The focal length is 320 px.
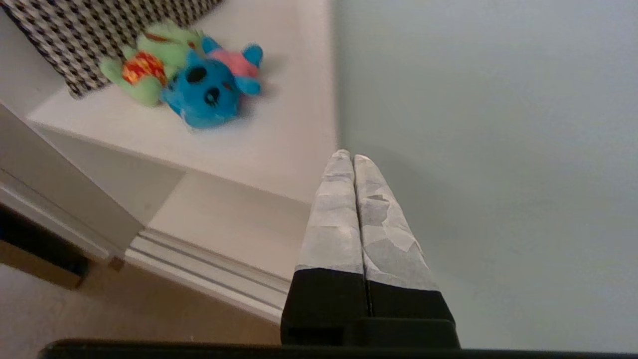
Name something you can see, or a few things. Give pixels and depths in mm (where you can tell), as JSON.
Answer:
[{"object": "frog", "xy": [144, 65], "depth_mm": 560}, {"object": "blue toy", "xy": [210, 89], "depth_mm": 505}, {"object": "door", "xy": [498, 125]}]

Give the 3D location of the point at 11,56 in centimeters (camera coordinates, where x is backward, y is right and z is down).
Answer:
(-56.5, -55.5, -22.3)

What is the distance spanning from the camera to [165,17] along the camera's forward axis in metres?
0.670

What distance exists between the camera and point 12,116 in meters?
0.603

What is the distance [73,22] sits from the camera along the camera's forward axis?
0.551 m

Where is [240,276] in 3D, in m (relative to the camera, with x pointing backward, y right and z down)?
(-0.886, -0.220, 0.269)

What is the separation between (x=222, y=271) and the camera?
89.8 cm

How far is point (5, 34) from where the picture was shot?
1.809ft

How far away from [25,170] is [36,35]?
0.919 ft

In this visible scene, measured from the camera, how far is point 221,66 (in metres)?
0.525

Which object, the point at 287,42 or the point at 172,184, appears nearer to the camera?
the point at 287,42

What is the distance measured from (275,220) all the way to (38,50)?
65.6cm

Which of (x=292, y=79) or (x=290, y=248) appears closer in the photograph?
(x=292, y=79)

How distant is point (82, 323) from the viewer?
0.895 metres

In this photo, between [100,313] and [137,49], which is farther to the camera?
[100,313]

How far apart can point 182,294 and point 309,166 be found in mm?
687

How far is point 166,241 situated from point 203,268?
15.5cm

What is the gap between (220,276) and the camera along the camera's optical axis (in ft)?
2.918
